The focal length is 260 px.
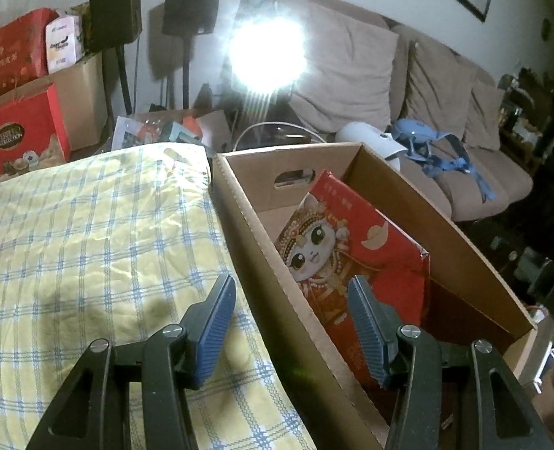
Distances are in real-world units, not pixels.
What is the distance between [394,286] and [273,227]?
23.3cm

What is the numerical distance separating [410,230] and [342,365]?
9.91 inches

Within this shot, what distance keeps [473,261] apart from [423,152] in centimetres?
79.1

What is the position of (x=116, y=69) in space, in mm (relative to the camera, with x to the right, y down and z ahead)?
(-617, -572, 711)

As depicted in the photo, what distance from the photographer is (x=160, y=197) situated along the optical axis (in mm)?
277

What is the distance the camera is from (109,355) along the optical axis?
0.199 ft

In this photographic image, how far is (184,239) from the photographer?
243mm

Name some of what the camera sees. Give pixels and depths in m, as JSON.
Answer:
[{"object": "yellow checked cloth", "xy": [82, 238], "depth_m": 0.222}, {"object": "open cardboard box", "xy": [453, 234], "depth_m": 0.273}]

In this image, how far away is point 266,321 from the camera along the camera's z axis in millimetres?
232

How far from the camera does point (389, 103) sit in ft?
3.334

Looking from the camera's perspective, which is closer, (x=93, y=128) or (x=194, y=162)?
(x=194, y=162)

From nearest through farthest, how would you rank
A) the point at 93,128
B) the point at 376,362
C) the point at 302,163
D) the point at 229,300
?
the point at 376,362, the point at 229,300, the point at 302,163, the point at 93,128

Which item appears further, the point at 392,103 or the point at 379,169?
the point at 392,103

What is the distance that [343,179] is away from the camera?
0.431 m

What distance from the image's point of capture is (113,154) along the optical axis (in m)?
0.330

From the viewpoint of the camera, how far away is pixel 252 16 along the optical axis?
0.758 m

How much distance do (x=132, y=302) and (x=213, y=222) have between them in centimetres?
12.0

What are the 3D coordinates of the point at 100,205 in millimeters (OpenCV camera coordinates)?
(-210, -21, 257)
